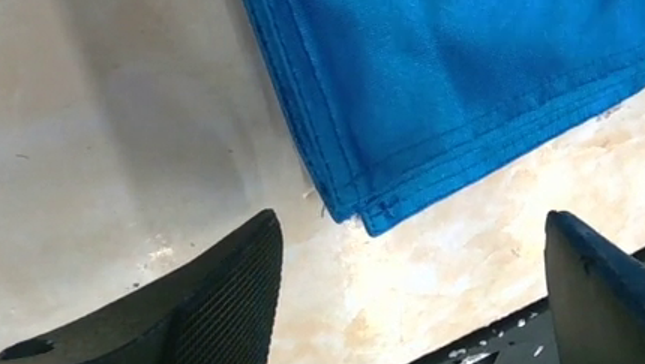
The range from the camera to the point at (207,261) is 11.6 centimetres.
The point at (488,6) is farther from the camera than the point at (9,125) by 2.6 centimetres.
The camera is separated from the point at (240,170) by 15.6 centimetres.
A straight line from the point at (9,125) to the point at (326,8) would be 6.5 centimetres long.
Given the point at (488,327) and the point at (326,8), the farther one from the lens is the point at (488,327).
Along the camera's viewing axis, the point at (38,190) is 14.0 centimetres out.
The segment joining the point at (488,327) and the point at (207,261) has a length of 14.9 centimetres.
